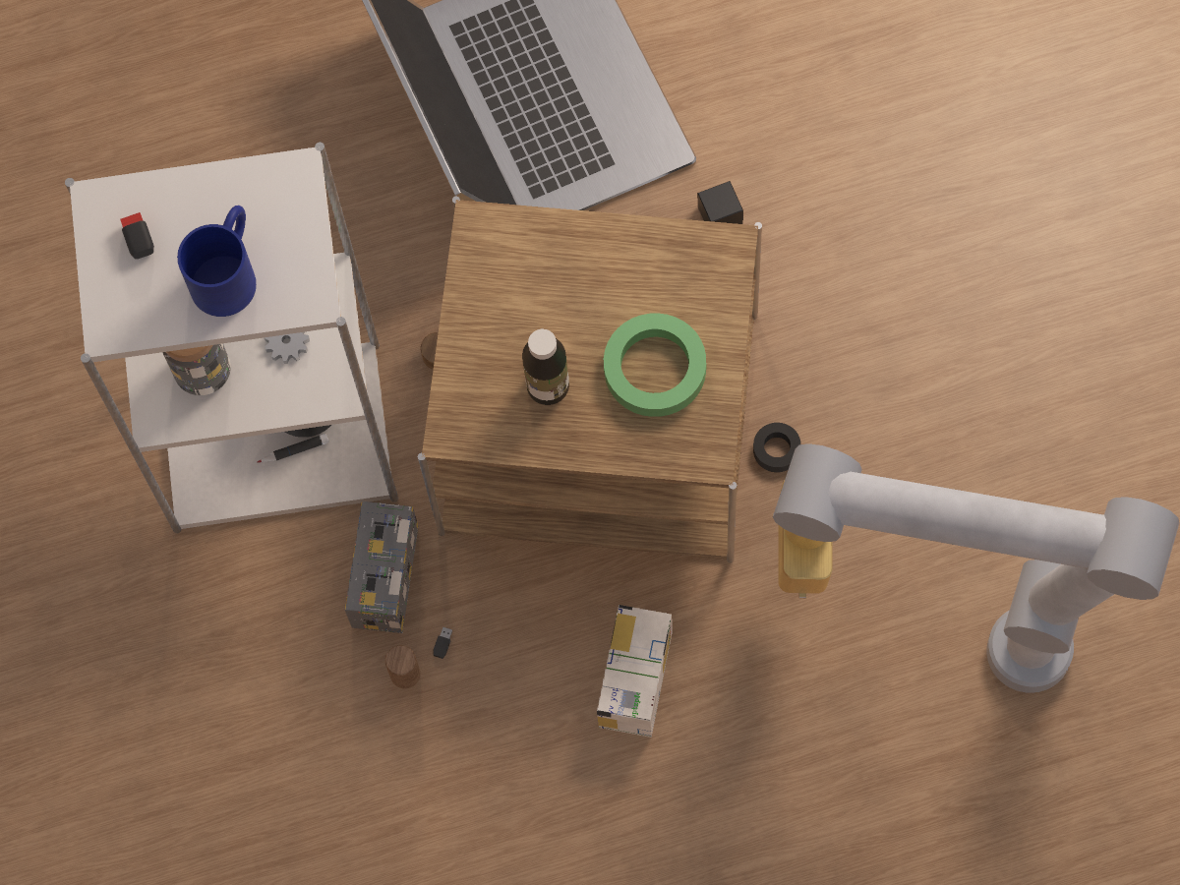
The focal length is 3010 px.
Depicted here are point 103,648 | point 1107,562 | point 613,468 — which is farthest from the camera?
point 103,648

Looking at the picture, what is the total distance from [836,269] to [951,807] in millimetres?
679

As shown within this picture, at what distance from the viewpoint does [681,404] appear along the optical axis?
3320mm

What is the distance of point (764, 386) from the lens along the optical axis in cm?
363.2

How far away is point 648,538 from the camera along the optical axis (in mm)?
3562

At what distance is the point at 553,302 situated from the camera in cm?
338.2

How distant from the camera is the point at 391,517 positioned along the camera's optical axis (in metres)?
3.51

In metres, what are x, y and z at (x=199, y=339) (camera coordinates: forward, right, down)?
(3.062, -0.397, -0.104)

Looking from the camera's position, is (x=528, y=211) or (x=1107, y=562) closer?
(x=1107, y=562)

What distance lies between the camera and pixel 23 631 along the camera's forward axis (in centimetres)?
356.2

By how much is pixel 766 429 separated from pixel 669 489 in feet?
0.67

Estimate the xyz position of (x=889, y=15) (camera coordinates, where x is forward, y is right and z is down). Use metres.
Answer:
(3.793, 0.377, -0.538)

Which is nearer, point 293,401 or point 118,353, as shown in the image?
point 118,353

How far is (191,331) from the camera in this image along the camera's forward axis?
3.06 m

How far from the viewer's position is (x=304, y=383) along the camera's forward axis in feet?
10.96

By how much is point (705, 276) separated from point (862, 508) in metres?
0.37

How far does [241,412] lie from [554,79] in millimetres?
693

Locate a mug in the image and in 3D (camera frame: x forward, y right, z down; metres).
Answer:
[218,266], at (3.084, -0.380, -0.180)
